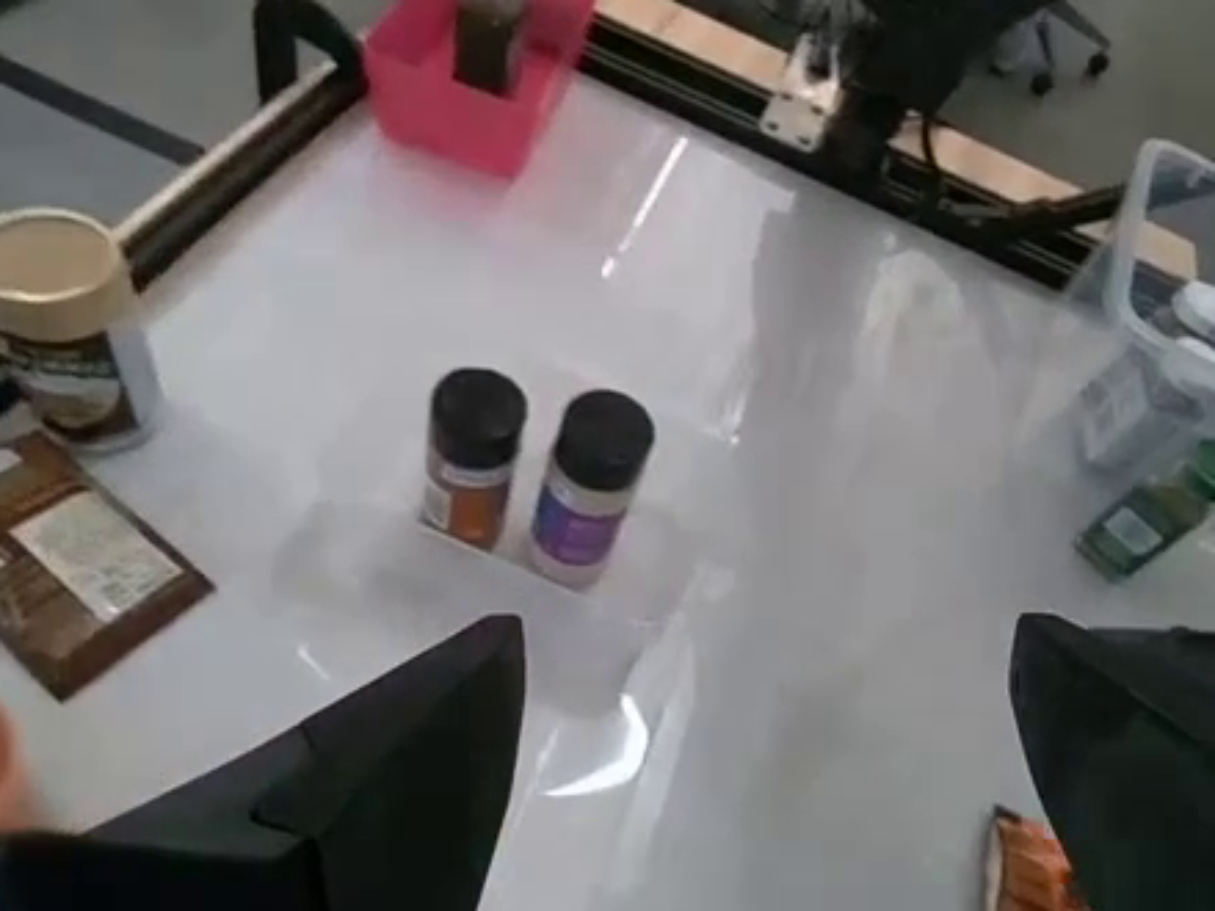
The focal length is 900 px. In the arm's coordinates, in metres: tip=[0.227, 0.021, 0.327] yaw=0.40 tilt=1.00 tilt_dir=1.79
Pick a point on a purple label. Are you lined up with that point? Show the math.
Purple label: at (575, 536)
Where the gripper would land if it went straight down: below the image
Offset right in the image ≈ 0.001 m
Offset up in the image ≈ 0.204 m
Image right, in the arm's axes = (cos(yaw), sin(yaw)) = (cos(0.40), sin(0.40)) = (0.921, 0.389)
Image up, in the arm's axes = (-sin(yaw), cos(yaw)) = (-0.389, 0.921)
Move = offset right * image right + offset up * image up = 0.001 * (0.921, 0.389) + 0.204 * (-0.389, 0.921) = (-0.078, 0.188) m
Goal = tip + move = (0.227, 0.021) + (-0.078, 0.188) = (0.149, 0.209) m
Distance to move = sqrt((-0.078)^2 + 0.188^2) = 0.204 m
Lined up (within 0.02 m)? 0.204 >= 0.02, so no
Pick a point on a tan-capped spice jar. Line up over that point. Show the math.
Tan-capped spice jar: at (42, 260)
Where the gripper would land if it went straight down: below the image
Offset right in the image ≈ -0.247 m
Offset up in the image ≈ 0.265 m
Image right, in the arm's axes = (cos(yaw), sin(yaw)) = (cos(0.40), sin(0.40)) = (0.921, 0.389)
Image up, in the arm's axes = (-sin(yaw), cos(yaw)) = (-0.389, 0.921)
Move = offset right * image right + offset up * image up = -0.247 * (0.921, 0.389) + 0.265 * (-0.389, 0.921) = (-0.331, 0.148) m
Goal = tip + move = (0.227, 0.021) + (-0.331, 0.148) = (-0.104, 0.169) m
Distance to move = sqrt((-0.331)^2 + 0.148^2) = 0.363 m
Lined up before moving (within 0.02 m)? 0.363 >= 0.02, so no
